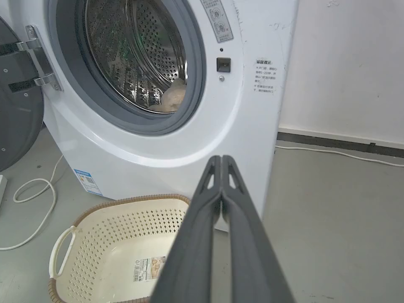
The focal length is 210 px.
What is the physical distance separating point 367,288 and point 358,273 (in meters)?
0.04

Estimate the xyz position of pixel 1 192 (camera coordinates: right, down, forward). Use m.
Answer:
(-0.793, 0.160, 0.829)

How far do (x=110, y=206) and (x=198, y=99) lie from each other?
0.37 m

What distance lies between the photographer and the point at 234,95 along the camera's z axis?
0.34 meters

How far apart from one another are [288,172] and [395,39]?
559 mm

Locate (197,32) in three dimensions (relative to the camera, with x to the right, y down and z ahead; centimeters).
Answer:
(-0.8, -18.4, 31.3)

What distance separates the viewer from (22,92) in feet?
1.49

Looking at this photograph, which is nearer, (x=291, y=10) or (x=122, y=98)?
(x=291, y=10)

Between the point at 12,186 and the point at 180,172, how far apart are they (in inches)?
32.87

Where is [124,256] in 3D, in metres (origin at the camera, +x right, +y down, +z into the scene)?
(-0.214, 0.292, 0.585)

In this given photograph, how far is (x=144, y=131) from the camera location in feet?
1.59

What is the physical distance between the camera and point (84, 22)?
467mm

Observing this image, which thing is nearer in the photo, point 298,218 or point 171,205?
point 171,205

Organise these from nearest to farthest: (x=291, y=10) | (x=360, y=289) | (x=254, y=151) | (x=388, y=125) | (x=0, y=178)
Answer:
(x=291, y=10), (x=254, y=151), (x=360, y=289), (x=388, y=125), (x=0, y=178)

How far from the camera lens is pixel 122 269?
557 mm

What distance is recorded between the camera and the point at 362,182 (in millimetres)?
713

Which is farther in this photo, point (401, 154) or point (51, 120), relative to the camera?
point (401, 154)

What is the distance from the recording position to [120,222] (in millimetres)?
580

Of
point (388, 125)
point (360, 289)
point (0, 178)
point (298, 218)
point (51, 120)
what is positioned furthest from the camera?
point (0, 178)

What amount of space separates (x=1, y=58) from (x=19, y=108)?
4.14 inches

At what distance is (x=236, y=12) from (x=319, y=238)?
0.62 meters

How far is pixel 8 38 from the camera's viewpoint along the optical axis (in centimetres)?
40.3

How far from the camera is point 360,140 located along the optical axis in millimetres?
799
